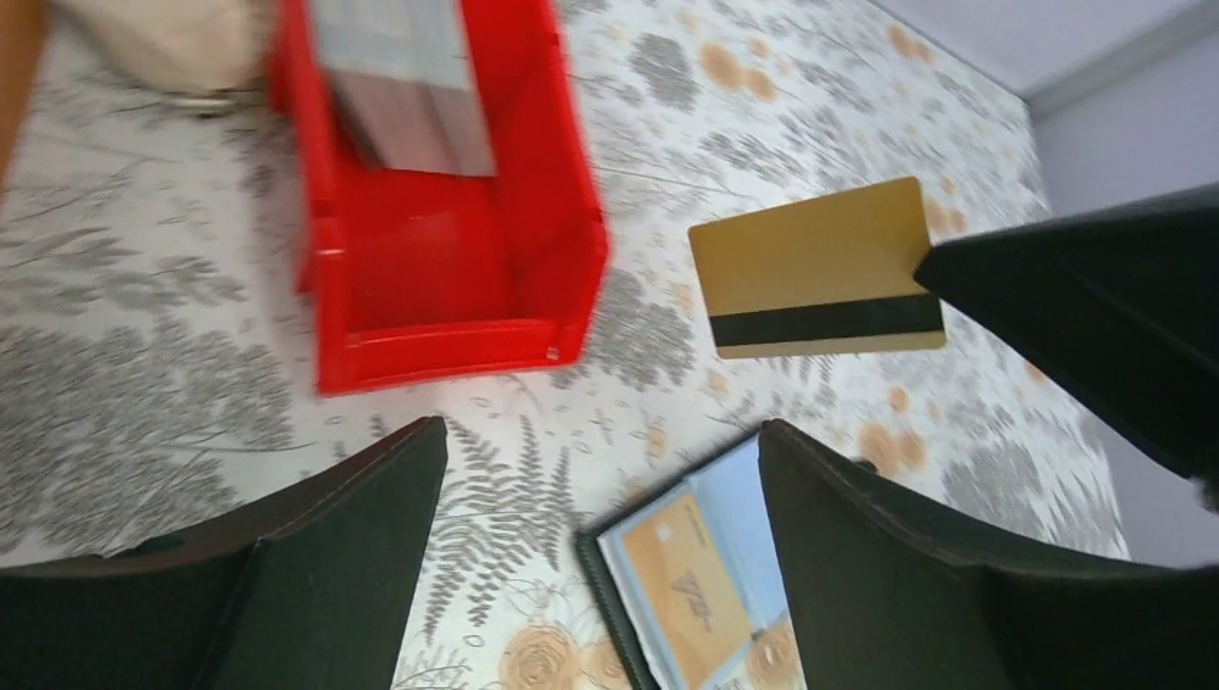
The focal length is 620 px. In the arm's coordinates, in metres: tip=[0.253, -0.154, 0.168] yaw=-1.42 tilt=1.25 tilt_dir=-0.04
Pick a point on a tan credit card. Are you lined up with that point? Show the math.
Tan credit card: at (820, 270)
Going straight down, the gripper lands at: (430, 490)
Gap right in the image ≈ 0.074 m
Gap up in the image ≈ 0.057 m
Image right, in the arm's axes = (cos(yaw), sin(yaw)) = (cos(-1.42), sin(-1.42)) = (0.150, -0.989)
Image up, in the arm's axes = (-sin(yaw), cos(yaw)) = (0.989, 0.150)
Move = gap right × image right + gap up × image up = 0.074 × (0.150, -0.989) + 0.057 × (0.989, 0.150) = (0.067, -0.065) m
Goal = tip + move = (0.253, -0.154) + (0.067, -0.065) = (0.320, -0.219) m
Distance to move = √(0.067² + (-0.065)²) = 0.093 m
Lined up (within 0.02 m)? 0.093 ≥ 0.02, so no
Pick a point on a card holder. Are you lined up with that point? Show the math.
Card holder: at (692, 590)
Going straight down, the gripper lands at: (430, 490)
Gap right in the image ≈ 0.136 m
Gap up in the image ≈ -0.045 m
Image right, in the arm's axes = (cos(yaw), sin(yaw)) = (cos(-1.42), sin(-1.42)) = (0.150, -0.989)
Image up, in the arm's axes = (-sin(yaw), cos(yaw)) = (0.989, 0.150)
Move = gap right × image right + gap up × image up = 0.136 × (0.150, -0.989) + (-0.045) × (0.989, 0.150) = (-0.024, -0.141) m
Goal = tip + move = (0.253, -0.154) + (-0.024, -0.141) = (0.229, -0.295) m
Distance to move = √((-0.024)² + (-0.141)²) = 0.143 m
Lined up (within 0.02 m)? 0.143 ≥ 0.02, so no
